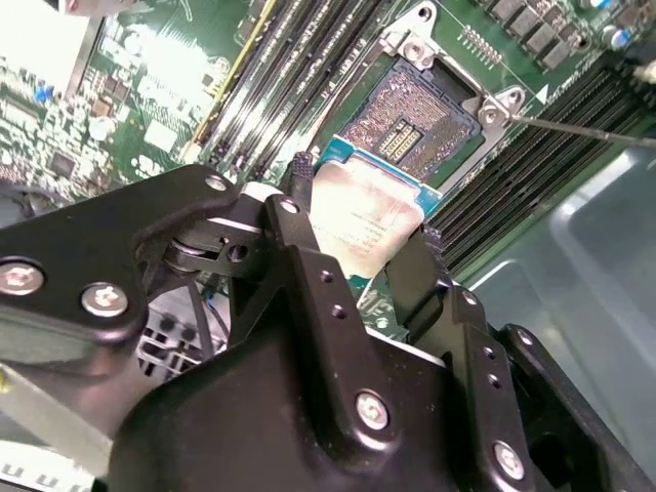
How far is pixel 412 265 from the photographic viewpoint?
0.468ft

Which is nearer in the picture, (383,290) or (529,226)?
(529,226)

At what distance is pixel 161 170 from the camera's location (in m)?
0.210

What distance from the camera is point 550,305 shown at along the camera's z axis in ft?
0.620

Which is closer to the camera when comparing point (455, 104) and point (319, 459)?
point (319, 459)

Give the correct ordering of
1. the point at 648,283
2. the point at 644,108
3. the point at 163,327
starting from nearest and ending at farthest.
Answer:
the point at 648,283 → the point at 644,108 → the point at 163,327

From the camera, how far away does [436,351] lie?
0.339 ft

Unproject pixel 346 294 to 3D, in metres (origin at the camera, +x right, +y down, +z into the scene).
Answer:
(0.004, 0.010, 0.084)

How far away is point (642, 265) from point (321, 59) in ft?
0.520

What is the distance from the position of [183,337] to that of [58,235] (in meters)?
0.245

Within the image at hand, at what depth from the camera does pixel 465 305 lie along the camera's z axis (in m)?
0.115

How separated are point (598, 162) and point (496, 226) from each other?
56 mm

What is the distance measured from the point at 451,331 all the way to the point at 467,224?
5.16 inches

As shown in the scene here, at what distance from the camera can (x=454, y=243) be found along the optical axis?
0.748 feet

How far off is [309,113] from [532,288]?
14.0 centimetres

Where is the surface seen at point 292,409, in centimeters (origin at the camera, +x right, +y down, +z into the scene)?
(-0.5, 2.6, 6.3)

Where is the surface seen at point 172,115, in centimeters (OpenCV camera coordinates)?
(-7.3, -6.1, 19.3)

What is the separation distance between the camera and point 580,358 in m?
0.165

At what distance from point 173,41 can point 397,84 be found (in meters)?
0.099

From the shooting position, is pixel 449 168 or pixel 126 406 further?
pixel 449 168

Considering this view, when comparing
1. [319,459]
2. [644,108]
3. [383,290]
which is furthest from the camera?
[383,290]

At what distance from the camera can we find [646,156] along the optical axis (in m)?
0.190

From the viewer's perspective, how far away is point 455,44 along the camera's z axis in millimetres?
172
